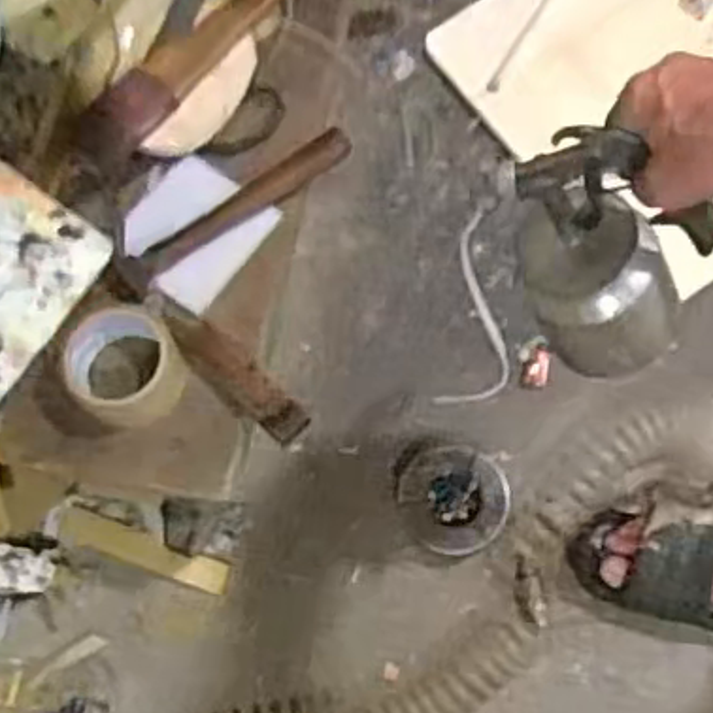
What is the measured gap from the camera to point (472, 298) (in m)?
1.198

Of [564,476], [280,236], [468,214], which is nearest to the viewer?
[280,236]

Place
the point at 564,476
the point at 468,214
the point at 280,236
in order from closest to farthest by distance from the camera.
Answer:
the point at 280,236 < the point at 564,476 < the point at 468,214

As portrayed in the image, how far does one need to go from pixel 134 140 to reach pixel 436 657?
0.568m

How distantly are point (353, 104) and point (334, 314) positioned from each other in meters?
0.248

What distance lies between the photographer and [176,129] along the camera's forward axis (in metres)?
1.037

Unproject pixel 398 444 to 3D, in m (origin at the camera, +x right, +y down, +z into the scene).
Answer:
(0.044, 0.091, 1.133)

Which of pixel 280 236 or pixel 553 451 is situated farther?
pixel 553 451

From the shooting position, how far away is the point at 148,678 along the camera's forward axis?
1.072 metres

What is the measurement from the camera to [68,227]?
0.692 m

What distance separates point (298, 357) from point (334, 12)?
13.61 inches

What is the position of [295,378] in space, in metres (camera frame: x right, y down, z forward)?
(-0.064, 0.023, 1.156)

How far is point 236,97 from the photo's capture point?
1.050 metres

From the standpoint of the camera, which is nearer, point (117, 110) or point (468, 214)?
point (117, 110)

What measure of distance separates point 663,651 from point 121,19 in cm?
79.6

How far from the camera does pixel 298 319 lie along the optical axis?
1.161m

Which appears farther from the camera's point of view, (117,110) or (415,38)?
(415,38)

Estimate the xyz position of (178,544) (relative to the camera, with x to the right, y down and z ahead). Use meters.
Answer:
(-0.169, 0.178, 1.038)

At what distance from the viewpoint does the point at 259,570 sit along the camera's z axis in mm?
1104

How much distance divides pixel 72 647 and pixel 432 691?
35.9cm

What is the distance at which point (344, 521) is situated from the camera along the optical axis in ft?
3.640

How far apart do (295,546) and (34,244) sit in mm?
514

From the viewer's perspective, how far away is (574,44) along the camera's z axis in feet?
4.200
